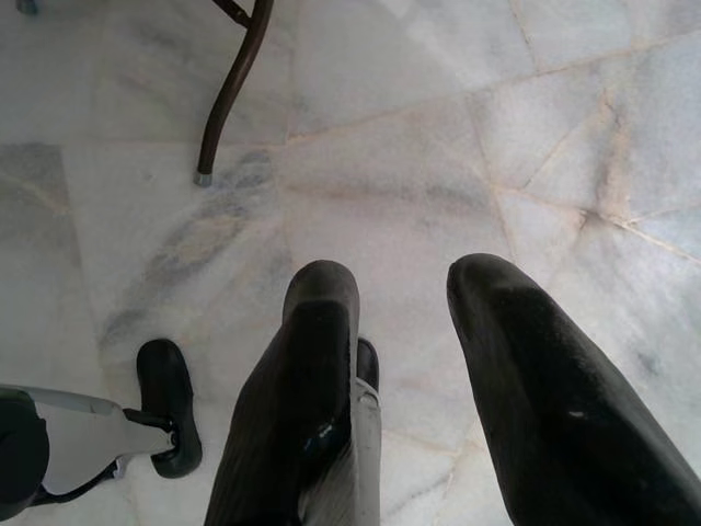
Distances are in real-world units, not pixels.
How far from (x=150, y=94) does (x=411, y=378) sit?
57.1 cm

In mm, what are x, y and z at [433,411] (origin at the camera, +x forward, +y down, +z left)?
(614, 212, -117)

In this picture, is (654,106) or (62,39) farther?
(62,39)

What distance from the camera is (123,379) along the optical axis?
2.115 feet

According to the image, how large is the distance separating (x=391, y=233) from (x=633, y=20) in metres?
0.48

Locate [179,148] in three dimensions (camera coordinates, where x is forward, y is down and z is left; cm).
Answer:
(65.7, -16.5, 25.4)

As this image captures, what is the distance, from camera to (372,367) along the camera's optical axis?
1.987 feet

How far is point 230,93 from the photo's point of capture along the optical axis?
22.20 inches

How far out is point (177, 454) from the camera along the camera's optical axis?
1.969 feet

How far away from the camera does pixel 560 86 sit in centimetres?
64.1

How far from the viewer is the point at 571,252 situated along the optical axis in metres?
0.62

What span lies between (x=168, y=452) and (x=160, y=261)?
0.869 ft

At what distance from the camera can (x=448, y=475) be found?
1.994 ft

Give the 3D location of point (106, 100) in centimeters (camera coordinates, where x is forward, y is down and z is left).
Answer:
(67.4, -24.4, 37.1)

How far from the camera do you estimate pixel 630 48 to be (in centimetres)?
64.1

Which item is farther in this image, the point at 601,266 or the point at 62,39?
the point at 62,39

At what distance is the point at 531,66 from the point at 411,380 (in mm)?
490

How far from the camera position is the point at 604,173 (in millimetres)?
628

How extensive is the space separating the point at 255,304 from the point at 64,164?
366 millimetres

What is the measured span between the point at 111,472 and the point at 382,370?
344mm
